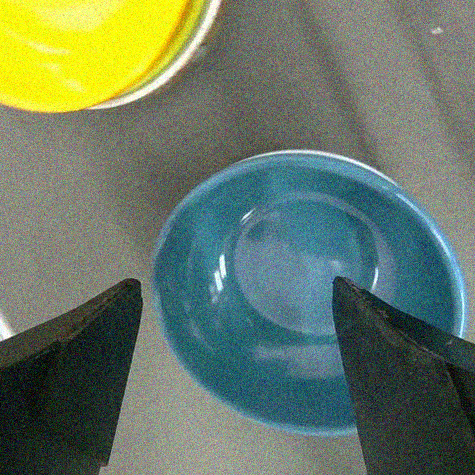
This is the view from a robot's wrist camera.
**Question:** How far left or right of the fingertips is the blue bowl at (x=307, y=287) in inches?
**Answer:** right: 1.3

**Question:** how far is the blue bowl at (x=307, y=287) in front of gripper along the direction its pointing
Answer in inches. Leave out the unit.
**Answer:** 0.7

